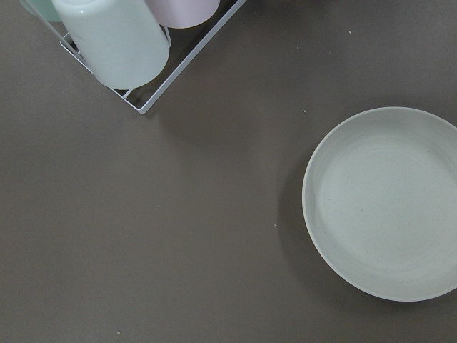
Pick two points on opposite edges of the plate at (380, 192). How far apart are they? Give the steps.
True size ≈ 19.4 cm
Edge pixels: (379, 108), (379, 296)
Size in pixels = 296 − 108 = 188 px
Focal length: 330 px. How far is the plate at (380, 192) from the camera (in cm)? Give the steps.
Depth = focal length × true size / size in pixels = 330 × 19.4 / 188 = 34.1 cm
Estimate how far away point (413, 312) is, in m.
0.348
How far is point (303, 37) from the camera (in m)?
0.393
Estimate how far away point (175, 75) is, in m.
0.389
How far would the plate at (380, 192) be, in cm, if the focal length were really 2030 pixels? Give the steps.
Depth = focal length × true size / size in pixels = 2030 × 19.4 / 188 = 209.5 cm
